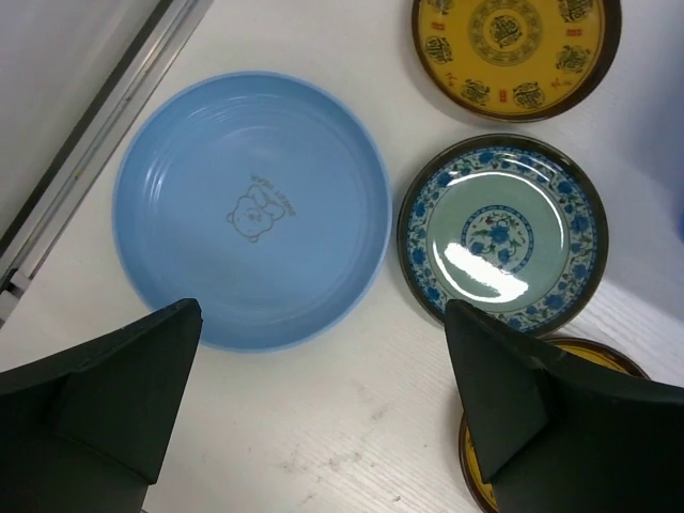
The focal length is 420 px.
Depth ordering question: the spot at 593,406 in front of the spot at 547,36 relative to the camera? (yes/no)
Yes
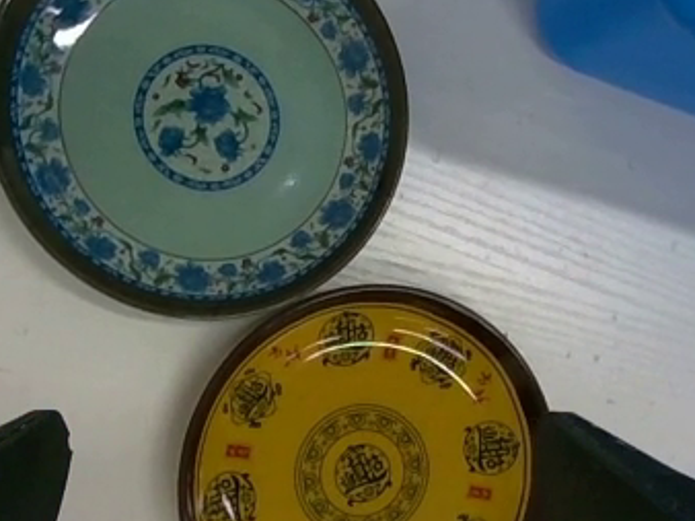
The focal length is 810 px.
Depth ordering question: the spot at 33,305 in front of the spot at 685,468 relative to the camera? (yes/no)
Yes
